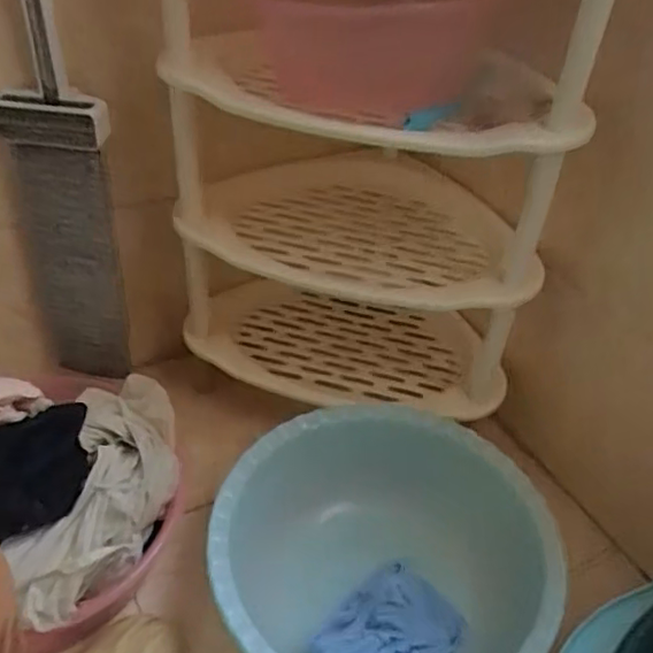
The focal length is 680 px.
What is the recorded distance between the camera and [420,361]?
3.309 ft

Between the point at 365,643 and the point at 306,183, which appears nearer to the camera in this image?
the point at 365,643

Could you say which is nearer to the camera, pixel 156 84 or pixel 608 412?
pixel 156 84

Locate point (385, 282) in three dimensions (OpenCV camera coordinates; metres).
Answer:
(0.073, -0.054, 0.839)

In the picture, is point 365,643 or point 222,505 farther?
point 222,505

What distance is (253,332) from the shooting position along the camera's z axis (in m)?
1.033

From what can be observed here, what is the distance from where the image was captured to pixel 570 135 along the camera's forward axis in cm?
67.2

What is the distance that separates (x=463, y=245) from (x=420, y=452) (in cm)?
28.2

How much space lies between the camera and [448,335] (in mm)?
1049

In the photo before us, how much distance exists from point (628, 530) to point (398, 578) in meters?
0.310

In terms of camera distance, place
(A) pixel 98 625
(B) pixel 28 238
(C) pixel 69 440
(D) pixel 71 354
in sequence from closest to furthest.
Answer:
(C) pixel 69 440 → (A) pixel 98 625 → (B) pixel 28 238 → (D) pixel 71 354

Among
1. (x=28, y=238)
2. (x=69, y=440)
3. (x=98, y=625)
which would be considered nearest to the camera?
(x=69, y=440)

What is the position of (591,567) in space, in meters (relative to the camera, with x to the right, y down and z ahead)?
(0.329, 0.299, 0.841)

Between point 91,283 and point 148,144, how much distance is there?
194mm

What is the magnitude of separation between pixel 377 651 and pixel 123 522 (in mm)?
283

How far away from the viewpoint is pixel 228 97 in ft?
2.238

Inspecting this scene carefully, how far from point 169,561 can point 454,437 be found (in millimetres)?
383

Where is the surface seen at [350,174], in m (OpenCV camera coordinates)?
(0.034, -0.220, 0.985)

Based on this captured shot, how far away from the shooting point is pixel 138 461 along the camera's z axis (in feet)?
2.291

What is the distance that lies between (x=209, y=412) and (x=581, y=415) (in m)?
0.527

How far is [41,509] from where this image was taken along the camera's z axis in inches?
25.31

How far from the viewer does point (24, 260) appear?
861mm

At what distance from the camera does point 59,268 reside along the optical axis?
865 mm
